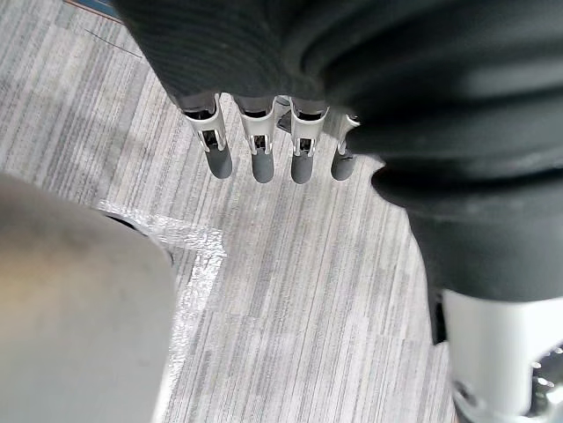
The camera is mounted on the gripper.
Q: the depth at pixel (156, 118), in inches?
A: About 20.9 inches.
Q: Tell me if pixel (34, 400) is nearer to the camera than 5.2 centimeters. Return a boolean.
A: false
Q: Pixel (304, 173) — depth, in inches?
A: Roughly 7.4 inches from the viewpoint.
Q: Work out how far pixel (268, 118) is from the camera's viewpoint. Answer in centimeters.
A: Pixel (268, 118) sits about 13.7 centimeters away.
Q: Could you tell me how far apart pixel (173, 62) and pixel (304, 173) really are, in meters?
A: 0.120 meters or so.
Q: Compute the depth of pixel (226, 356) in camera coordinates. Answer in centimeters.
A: I'd say 58.5 centimeters.
